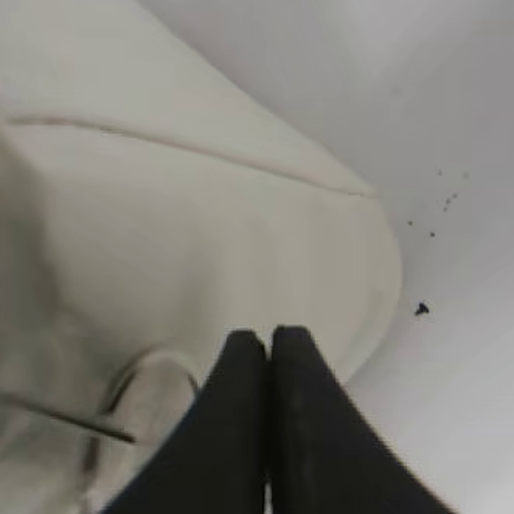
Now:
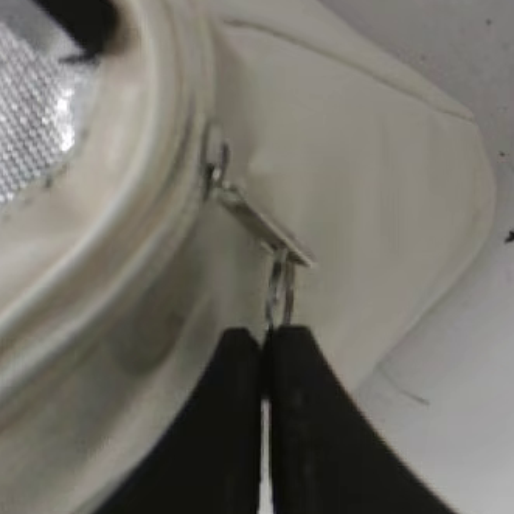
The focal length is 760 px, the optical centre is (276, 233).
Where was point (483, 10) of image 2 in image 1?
[388, 70]
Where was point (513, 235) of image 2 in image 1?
[422, 307]
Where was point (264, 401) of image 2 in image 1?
on the gripper
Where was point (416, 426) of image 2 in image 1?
out of view
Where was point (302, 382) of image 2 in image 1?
on the gripper
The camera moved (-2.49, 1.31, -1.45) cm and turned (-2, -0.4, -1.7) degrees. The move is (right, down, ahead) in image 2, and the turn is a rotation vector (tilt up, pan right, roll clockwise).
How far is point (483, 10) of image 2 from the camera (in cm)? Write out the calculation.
In image 1: (388, 70)
Lens distortion: small
Corrected for the turn = (388, 70) rotated by (2, 0.4, 1.7) degrees = (400, 45)
Disparity in x = 400 − 483 = -83 px
Pixels from centre = 400 − 276 = 124 px
Depth = (focal length × move right − pixels from centre × move ahead) / disparity = (760 × (-2.49) − 124 × (-1.45)) / (-83) = (-1892.4 − (-179.8)) / (-83) = -1712.6 / (-83) = 20.6 cm
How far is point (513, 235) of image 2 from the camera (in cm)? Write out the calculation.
In image 1: (422, 307)
Lens distortion: small
Corrected for the turn = (422, 307) rotated by (2, 0.4, 1.7) degrees = (425, 285)
Disparity in x = 425 − 513 = -88 px
Pixels from centre = 425 − 276 = 149 px
Depth = (focal length × move right − pixels from centre × move ahead) / disparity = (760 × (-2.49) − 149 × (-1.45)) / (-88) = (-1892.4 − (-216.05)) / (-88) = -1676.35 / (-88) = 19.0 cm
